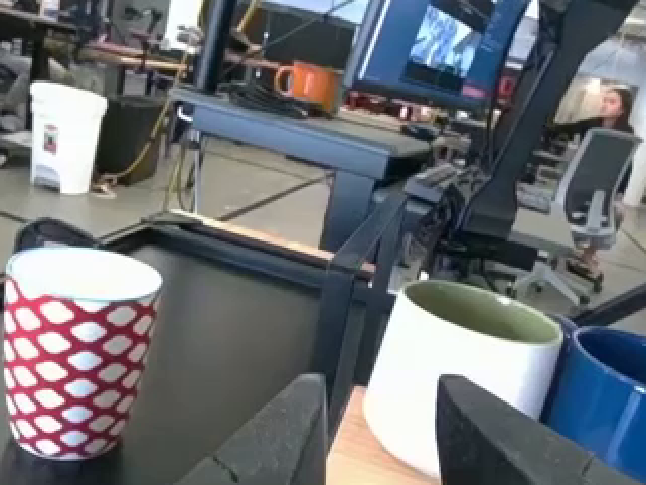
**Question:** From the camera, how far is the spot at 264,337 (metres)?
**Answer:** 0.627 metres

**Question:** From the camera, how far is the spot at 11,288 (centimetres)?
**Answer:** 34.8 centimetres

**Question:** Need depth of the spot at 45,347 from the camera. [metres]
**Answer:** 0.348 metres

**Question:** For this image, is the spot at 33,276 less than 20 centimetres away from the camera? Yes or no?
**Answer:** no

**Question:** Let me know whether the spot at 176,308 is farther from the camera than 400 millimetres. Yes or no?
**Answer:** yes

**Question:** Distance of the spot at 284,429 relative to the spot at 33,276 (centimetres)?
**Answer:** 31.1 centimetres

